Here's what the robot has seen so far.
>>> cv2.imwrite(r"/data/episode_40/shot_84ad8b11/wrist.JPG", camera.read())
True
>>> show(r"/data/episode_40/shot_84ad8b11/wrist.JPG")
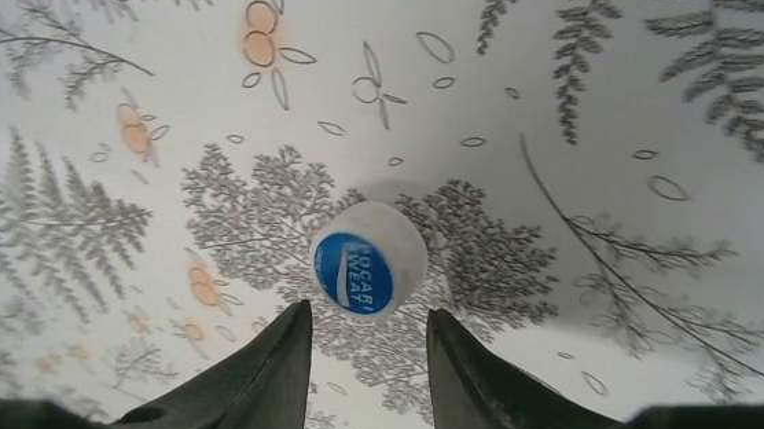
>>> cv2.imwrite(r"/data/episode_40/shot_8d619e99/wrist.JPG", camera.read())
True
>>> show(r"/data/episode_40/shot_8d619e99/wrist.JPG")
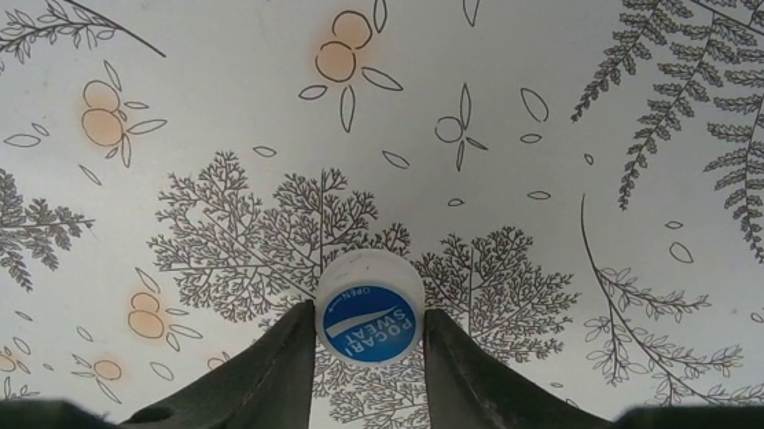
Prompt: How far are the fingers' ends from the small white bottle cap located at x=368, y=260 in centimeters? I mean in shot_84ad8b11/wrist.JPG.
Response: It's 2.2 centimetres.

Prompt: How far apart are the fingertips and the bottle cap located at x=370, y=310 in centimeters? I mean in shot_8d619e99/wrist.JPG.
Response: About 1.4 centimetres from the bottle cap located at x=370, y=310.

